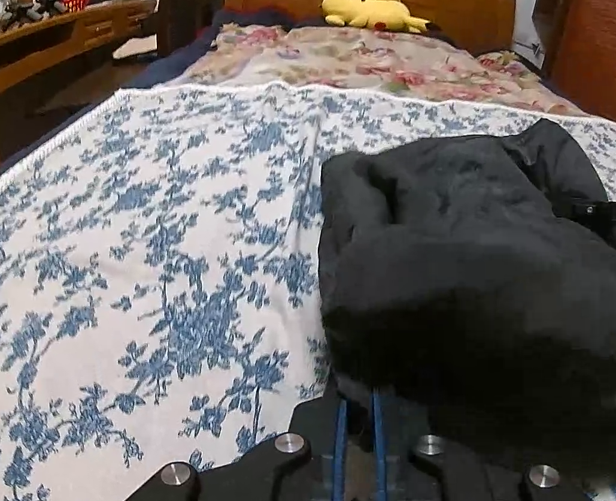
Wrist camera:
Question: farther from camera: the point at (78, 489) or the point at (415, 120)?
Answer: The point at (415, 120)

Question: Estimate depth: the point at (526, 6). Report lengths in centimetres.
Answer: About 143.7 cm

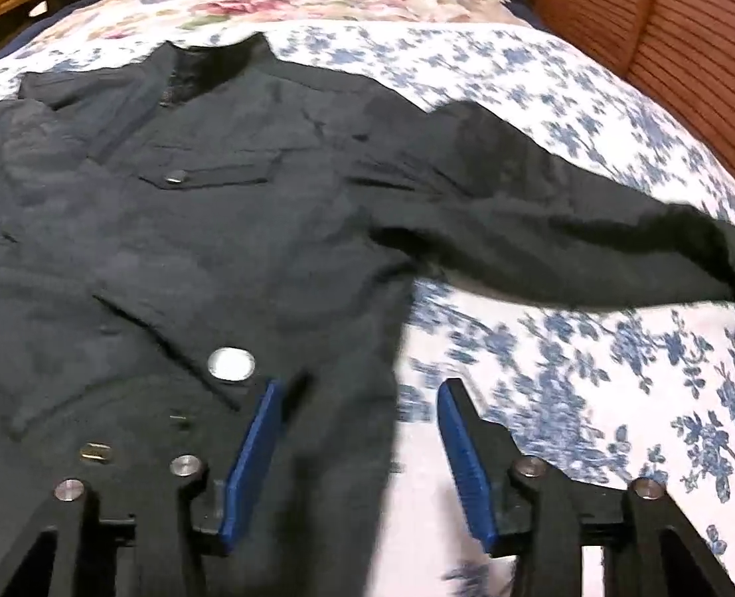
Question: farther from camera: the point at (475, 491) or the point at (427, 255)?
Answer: The point at (427, 255)

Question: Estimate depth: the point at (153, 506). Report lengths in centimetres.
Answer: About 5.8 cm

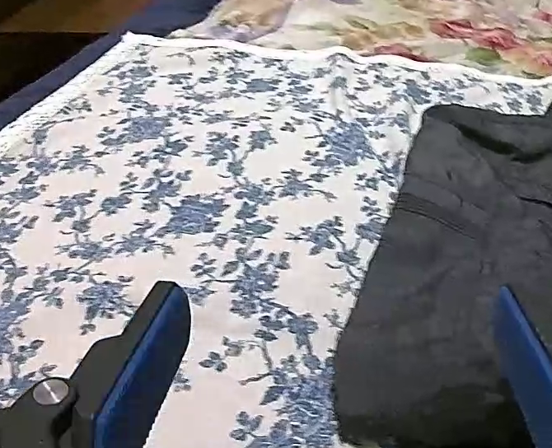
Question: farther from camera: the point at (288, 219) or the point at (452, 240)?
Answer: The point at (288, 219)

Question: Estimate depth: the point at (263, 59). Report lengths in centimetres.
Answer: About 72.5 cm

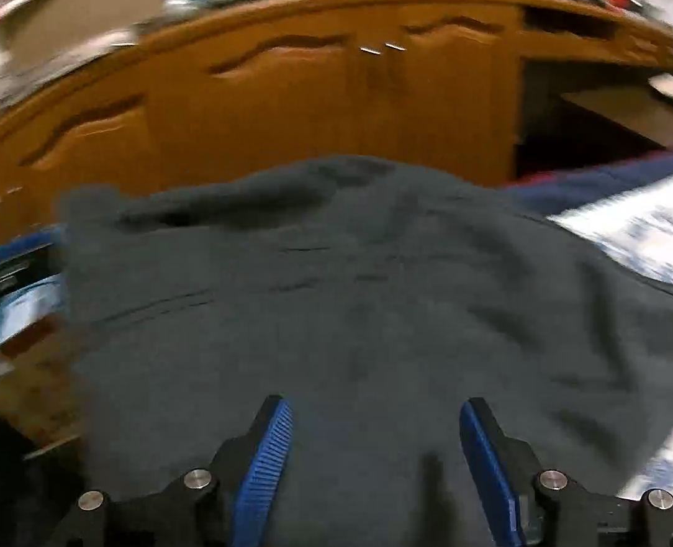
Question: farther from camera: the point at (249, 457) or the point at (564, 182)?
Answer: The point at (564, 182)

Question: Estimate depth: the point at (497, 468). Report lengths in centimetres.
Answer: About 7.3 cm

